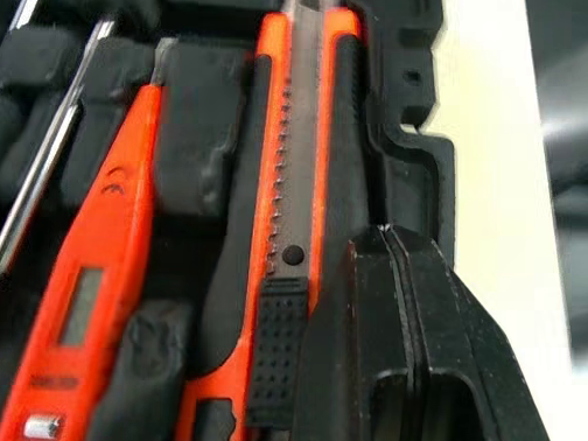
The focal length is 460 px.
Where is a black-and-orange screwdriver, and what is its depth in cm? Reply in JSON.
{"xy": [92, 293], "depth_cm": 9.5}
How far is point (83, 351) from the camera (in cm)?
9.0
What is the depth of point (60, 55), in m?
0.121
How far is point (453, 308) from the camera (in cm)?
6.8
